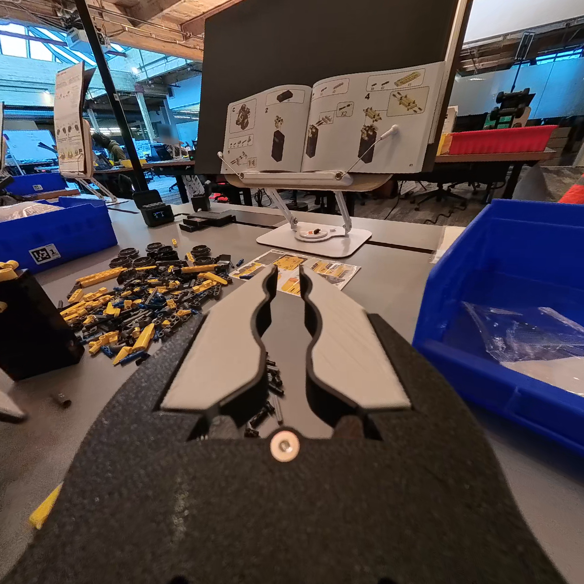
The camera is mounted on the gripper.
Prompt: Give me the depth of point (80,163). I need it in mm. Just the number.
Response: 1102

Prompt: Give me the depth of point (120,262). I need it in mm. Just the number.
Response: 468

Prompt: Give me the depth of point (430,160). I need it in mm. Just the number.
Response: 319

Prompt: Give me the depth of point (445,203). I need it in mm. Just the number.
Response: 3403

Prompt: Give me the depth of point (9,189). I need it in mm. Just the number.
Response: 1481

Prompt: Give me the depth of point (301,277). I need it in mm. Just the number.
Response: 129

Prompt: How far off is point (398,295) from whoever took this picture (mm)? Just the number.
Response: 336

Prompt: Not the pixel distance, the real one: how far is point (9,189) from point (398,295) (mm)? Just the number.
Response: 2265

